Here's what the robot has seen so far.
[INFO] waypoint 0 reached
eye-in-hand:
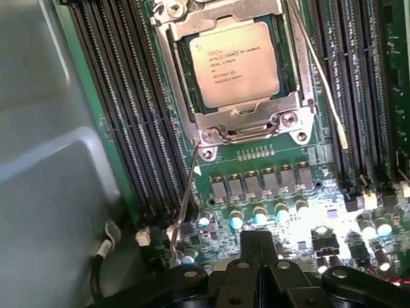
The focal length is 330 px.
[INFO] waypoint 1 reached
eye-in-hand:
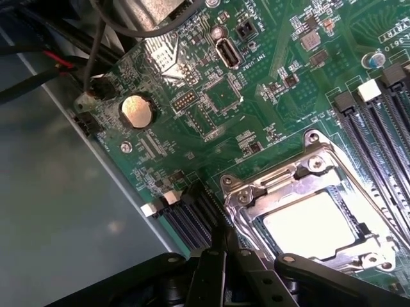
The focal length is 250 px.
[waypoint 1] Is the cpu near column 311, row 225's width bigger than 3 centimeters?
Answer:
Yep
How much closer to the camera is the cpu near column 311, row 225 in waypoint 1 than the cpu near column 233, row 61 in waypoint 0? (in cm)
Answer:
2.3 centimeters
